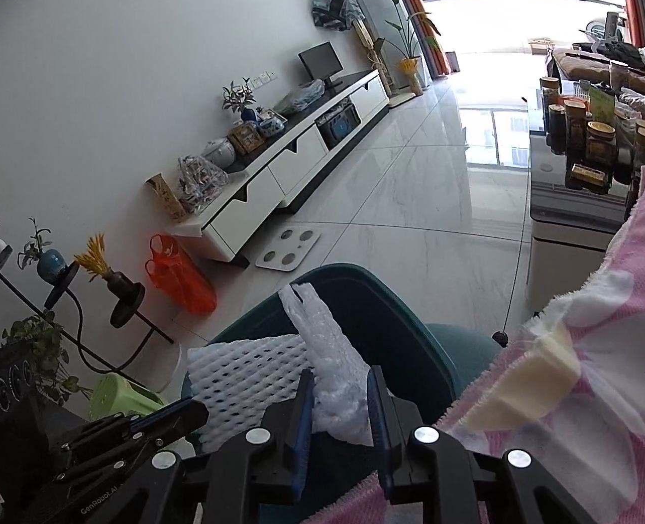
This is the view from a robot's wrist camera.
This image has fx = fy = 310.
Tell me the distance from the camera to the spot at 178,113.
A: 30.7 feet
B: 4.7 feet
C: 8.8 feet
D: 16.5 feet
B
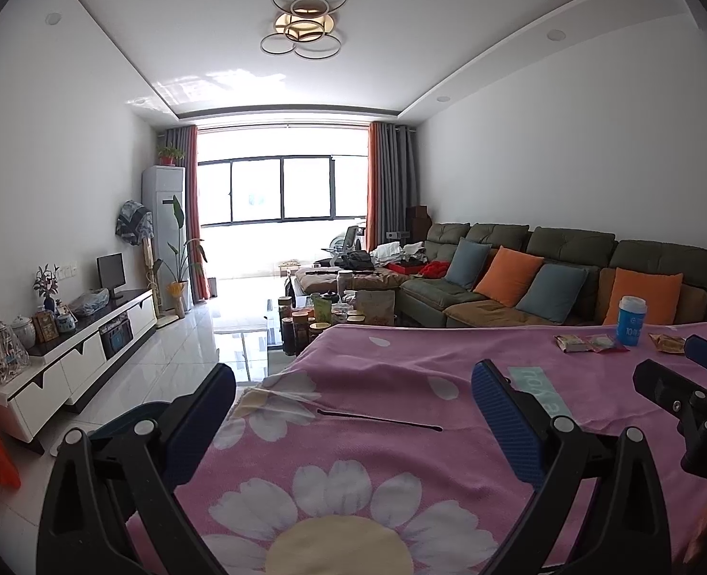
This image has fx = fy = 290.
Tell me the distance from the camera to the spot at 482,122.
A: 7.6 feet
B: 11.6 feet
A
